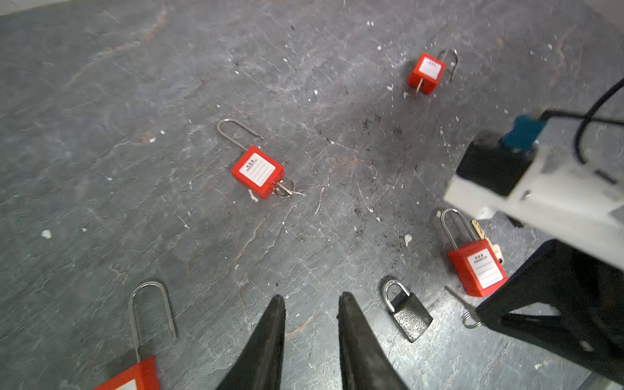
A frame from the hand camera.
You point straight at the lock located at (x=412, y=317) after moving 10 centimeters right and 12 centimeters down.
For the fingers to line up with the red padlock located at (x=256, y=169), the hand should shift 6 centimeters left.
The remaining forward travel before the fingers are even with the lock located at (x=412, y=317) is 7 centimeters.
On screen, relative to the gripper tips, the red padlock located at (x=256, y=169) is higher.
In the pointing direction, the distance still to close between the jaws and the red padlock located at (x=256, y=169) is 16 centimeters.
